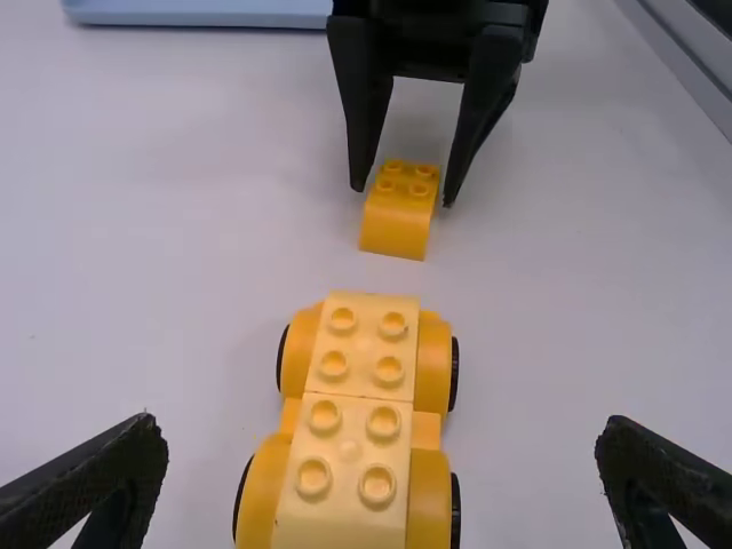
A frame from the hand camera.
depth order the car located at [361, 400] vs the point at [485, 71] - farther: point at [485, 71]
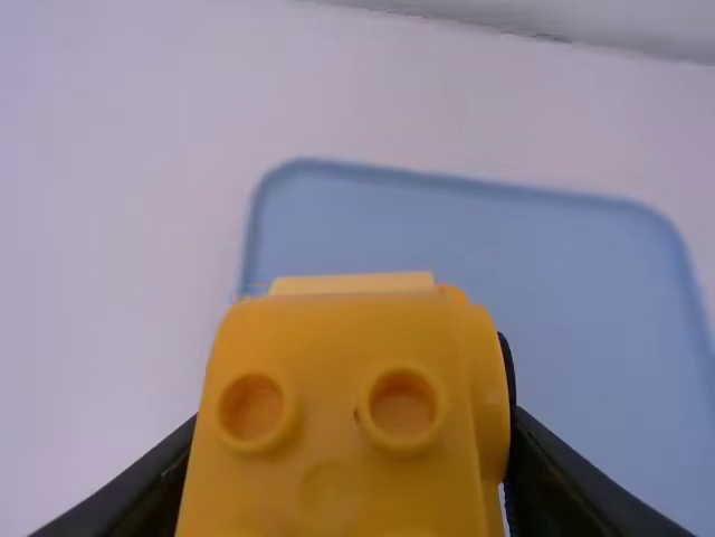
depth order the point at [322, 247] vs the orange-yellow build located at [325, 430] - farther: point at [322, 247]
